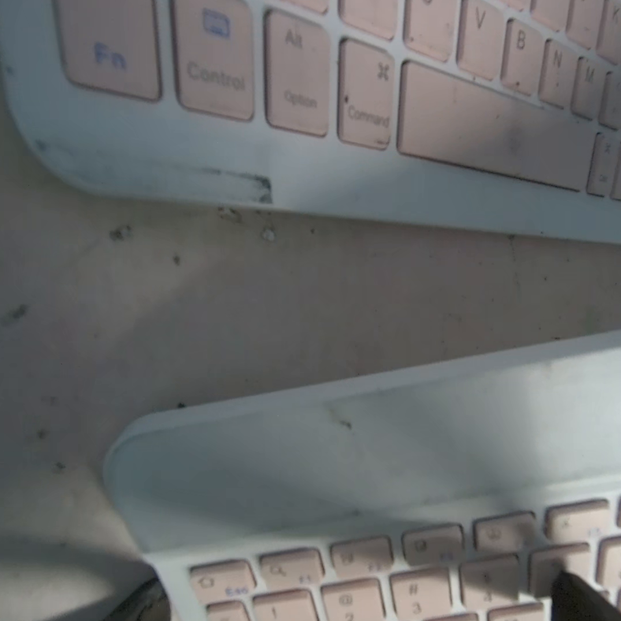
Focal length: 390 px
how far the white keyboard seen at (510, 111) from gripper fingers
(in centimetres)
12.4 centimetres.
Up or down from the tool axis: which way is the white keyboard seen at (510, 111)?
Up.
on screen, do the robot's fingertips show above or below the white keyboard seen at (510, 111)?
Below.
